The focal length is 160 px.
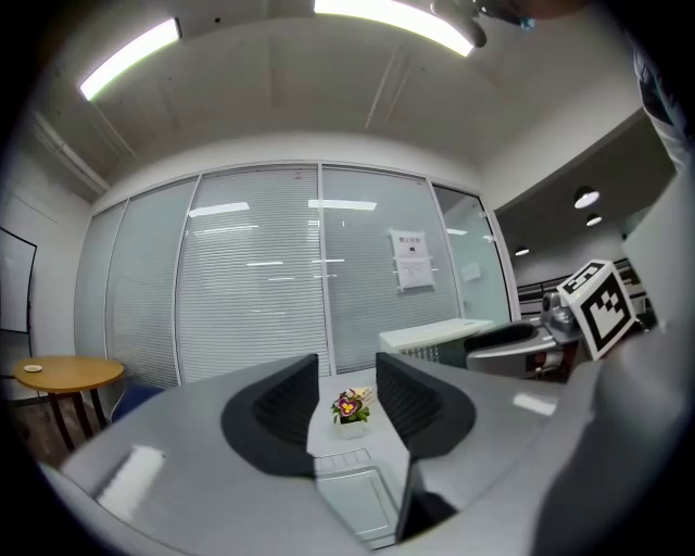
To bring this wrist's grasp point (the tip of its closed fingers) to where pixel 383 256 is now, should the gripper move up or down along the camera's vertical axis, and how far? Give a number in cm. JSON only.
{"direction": "up", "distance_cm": 18.7}

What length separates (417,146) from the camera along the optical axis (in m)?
1.56

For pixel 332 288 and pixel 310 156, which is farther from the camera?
pixel 310 156

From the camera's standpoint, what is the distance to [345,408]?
1.238 ft

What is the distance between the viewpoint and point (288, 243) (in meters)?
1.02

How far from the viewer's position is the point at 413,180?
4.584 feet

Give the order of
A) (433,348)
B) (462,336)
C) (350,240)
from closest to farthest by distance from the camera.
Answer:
(462,336) < (433,348) < (350,240)

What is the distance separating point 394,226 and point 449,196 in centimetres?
102.1

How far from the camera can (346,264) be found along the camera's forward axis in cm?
107.9

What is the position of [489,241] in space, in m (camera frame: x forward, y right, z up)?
(1.597, 1.668, 0.408)

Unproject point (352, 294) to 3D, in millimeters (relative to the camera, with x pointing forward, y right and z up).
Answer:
(1043, 15, -124)

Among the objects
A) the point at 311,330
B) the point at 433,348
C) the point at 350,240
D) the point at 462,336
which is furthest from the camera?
the point at 350,240

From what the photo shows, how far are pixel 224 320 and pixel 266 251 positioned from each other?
511 mm

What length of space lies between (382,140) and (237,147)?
1470mm

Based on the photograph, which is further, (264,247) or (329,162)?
(329,162)

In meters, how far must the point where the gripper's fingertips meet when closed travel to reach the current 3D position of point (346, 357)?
0.96

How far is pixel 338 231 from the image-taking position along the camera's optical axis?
1.12 metres

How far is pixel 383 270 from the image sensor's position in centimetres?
112.2

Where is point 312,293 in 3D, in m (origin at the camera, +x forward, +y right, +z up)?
(0.988, -0.233, -0.112)

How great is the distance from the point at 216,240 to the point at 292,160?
0.87 meters

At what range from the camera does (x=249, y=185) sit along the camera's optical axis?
1.06 metres

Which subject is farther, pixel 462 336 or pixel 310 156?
pixel 310 156

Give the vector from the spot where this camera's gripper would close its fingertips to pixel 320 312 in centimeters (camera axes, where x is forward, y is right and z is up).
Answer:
(86.5, -18.6, -17.0)

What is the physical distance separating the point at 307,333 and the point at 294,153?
1.46m

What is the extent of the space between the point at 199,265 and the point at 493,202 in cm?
305.9

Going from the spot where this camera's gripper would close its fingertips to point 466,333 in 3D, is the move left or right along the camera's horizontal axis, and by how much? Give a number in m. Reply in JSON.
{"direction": "right", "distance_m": 0.392}

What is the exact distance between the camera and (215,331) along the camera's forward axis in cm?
80.8
